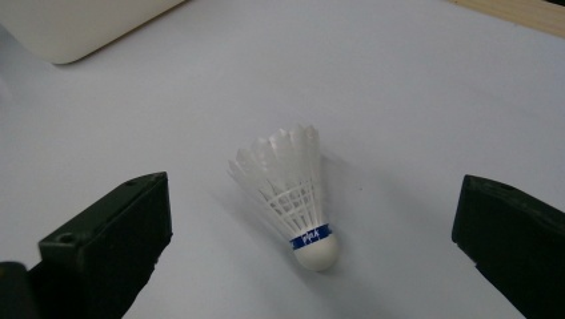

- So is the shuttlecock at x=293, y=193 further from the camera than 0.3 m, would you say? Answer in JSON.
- {"answer": false}
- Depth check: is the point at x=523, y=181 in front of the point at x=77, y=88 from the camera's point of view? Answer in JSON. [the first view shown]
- {"answer": true}
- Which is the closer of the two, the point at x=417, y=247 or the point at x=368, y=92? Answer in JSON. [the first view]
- {"answer": "point at x=417, y=247"}
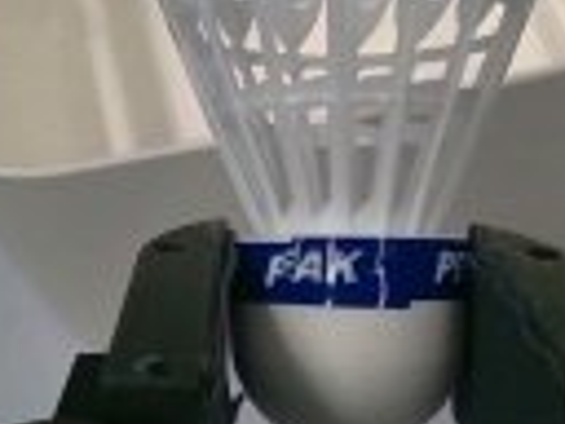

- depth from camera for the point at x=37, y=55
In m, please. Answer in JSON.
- {"answer_m": 0.360}
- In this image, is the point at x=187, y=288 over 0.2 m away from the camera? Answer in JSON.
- {"answer": false}
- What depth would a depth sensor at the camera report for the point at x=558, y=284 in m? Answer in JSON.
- {"answer_m": 0.087}
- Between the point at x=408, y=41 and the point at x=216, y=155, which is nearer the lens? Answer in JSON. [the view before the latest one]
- {"answer": "point at x=216, y=155"}
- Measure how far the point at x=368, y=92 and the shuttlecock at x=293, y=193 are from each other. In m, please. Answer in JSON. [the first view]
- {"answer_m": 0.131}
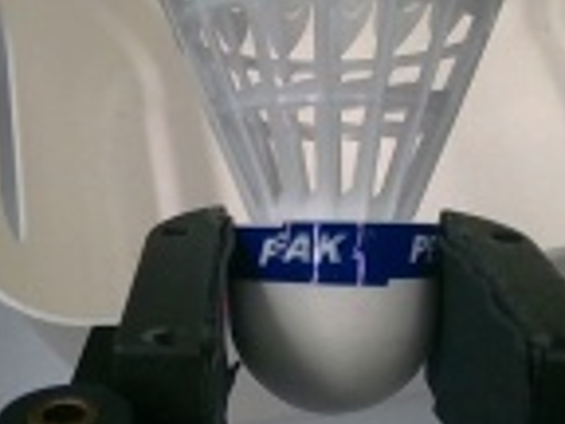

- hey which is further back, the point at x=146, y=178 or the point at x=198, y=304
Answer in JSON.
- {"answer": "point at x=146, y=178"}
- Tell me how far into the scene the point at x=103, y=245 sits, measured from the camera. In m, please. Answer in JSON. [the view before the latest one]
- {"answer_m": 0.236}
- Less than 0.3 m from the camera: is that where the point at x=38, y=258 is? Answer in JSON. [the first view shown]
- {"answer": true}
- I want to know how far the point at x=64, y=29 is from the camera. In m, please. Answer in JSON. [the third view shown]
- {"answer_m": 0.318}
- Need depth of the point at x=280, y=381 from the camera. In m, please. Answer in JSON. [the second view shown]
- {"answer_m": 0.091}
